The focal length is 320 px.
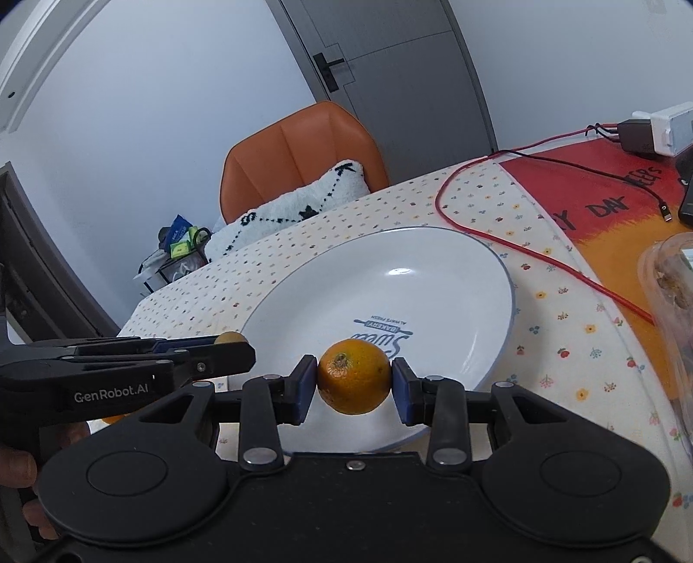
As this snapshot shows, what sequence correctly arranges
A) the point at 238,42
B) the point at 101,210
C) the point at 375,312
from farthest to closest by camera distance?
the point at 101,210 → the point at 238,42 → the point at 375,312

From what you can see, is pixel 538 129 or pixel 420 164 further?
pixel 420 164

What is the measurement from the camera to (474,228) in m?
0.304

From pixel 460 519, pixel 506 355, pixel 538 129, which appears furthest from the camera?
pixel 538 129

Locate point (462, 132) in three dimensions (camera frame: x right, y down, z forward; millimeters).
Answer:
(609, -878, 1628)

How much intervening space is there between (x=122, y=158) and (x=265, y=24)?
1.289 metres

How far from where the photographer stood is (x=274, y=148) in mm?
868

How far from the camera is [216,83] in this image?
145.2 cm

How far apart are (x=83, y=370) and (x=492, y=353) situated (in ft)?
0.610

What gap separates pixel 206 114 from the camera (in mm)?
1559

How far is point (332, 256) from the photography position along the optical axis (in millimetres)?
297

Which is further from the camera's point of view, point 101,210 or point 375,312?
point 101,210

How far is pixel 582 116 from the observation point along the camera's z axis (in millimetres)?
721

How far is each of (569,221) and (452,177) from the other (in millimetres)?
198

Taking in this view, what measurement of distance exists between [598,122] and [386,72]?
1.165 metres

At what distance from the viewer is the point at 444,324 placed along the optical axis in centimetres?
21.6

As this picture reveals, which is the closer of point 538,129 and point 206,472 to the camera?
point 206,472

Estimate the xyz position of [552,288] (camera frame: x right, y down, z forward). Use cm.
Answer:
(14.3, 0.2, 20.4)

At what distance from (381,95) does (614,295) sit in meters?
1.702

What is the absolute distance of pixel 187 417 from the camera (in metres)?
0.067

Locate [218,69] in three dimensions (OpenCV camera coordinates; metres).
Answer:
(-0.772, -1.219, 1.402)

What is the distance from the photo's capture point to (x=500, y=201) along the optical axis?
32.1 cm

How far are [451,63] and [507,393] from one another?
6.105 ft
